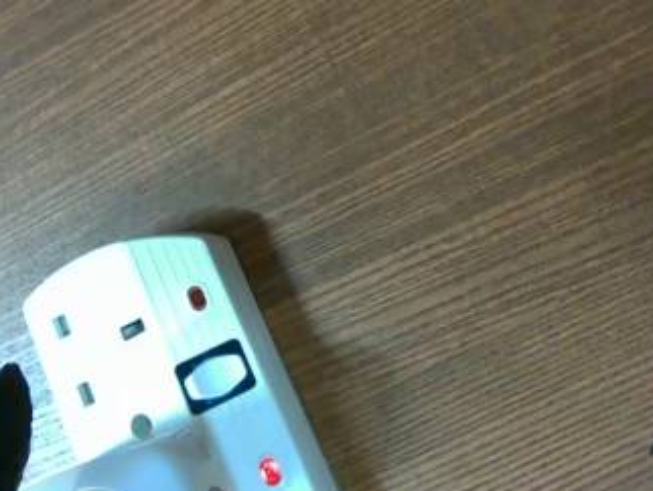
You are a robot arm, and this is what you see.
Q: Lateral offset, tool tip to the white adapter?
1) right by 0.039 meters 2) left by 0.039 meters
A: 2
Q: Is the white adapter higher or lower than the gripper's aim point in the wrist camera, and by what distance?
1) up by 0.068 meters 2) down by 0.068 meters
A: 2
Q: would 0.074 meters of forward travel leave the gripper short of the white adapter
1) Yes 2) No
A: 2
